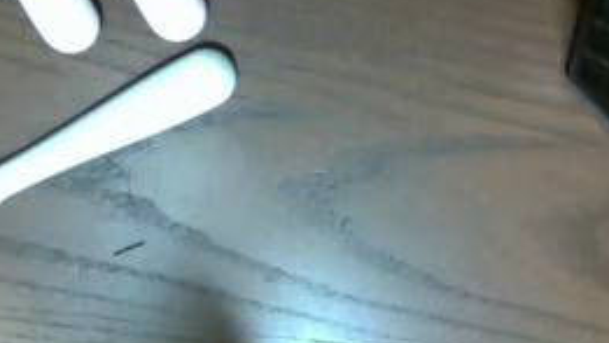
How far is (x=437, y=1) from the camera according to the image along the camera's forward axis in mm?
286

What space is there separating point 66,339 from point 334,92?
0.151 metres

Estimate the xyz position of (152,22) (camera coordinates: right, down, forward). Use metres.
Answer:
(-0.056, -0.056, 0.280)

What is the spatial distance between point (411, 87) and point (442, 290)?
0.292ft

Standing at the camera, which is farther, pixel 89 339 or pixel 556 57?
pixel 89 339

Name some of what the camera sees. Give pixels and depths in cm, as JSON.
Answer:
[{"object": "forks", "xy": [47, 152], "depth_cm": 29.5}]

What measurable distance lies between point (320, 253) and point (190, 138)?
0.071 meters

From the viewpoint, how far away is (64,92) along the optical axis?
289mm

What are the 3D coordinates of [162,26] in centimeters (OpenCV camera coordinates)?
(-5.3, -5.4, 28.1)

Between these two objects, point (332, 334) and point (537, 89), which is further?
point (332, 334)

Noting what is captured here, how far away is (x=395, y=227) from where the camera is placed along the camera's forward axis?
314mm

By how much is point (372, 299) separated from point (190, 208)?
8.5cm

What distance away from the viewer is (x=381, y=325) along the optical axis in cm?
32.8

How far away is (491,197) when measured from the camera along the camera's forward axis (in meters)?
0.312

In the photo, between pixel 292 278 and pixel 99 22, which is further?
pixel 292 278

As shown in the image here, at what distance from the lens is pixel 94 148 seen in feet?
0.968

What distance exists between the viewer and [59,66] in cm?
28.6

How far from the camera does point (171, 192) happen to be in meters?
0.304
